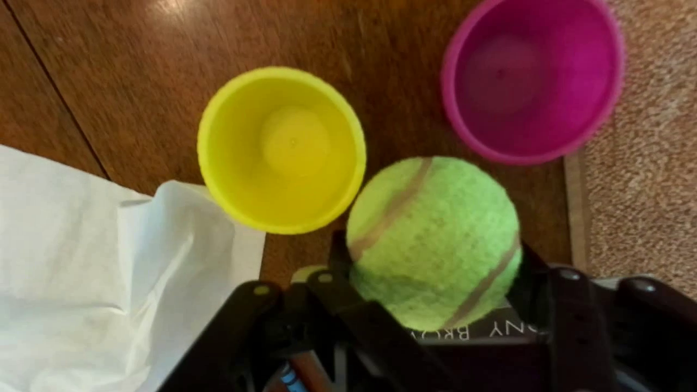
<question>Depth reading at the point at [485, 112], in millimeters? Tell me briefly.</question>
<answer>166 mm from the camera.</answer>
<question>Depth comparison between the point at [247, 169] and the yellow-green tennis ball: which is farther? Tell me briefly.</question>
<answer>That's the point at [247, 169].</answer>
<question>Find a yellow cup and give the pixel.</question>
<answer>[283, 149]</answer>
<question>In terms of depth, which comes first from the camera: the point at [610, 255] or the point at [308, 94]? Tell me briefly.</question>
<answer>The point at [308, 94] is nearer.</answer>
